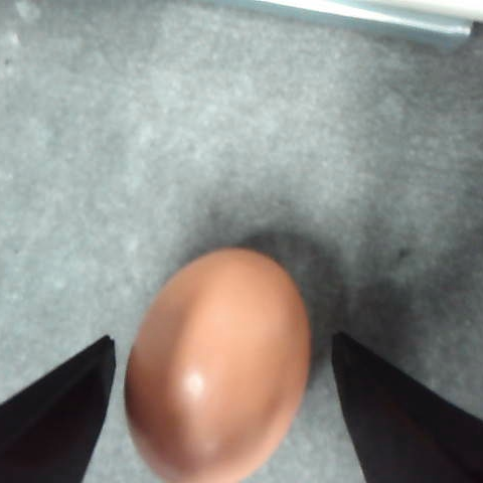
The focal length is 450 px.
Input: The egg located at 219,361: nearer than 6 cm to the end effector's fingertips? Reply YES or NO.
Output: YES
